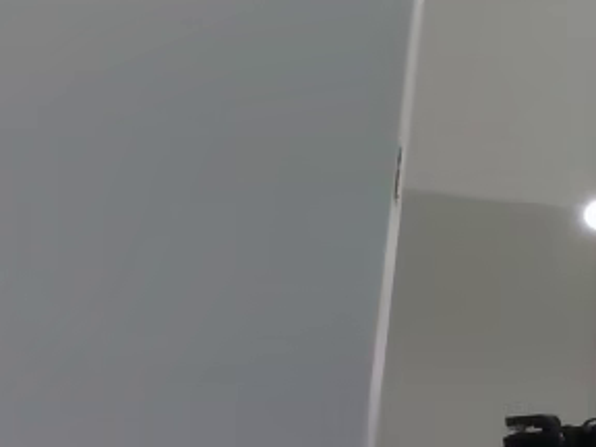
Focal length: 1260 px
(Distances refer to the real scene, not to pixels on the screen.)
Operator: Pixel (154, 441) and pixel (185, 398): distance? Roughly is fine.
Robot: 4 cm.
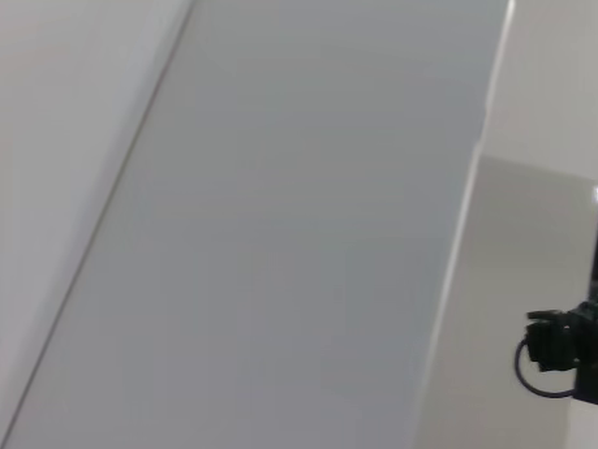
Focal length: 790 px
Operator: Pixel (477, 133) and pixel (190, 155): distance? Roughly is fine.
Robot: 32 cm.
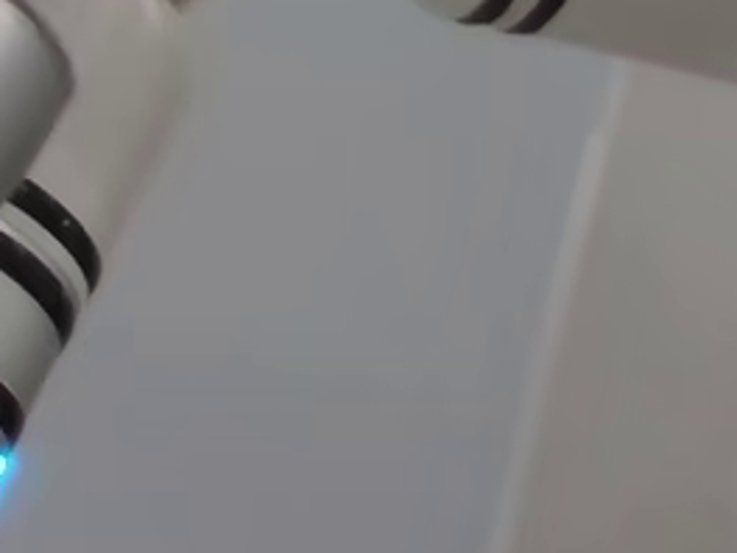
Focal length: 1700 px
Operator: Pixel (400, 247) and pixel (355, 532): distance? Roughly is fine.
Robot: 14 cm.
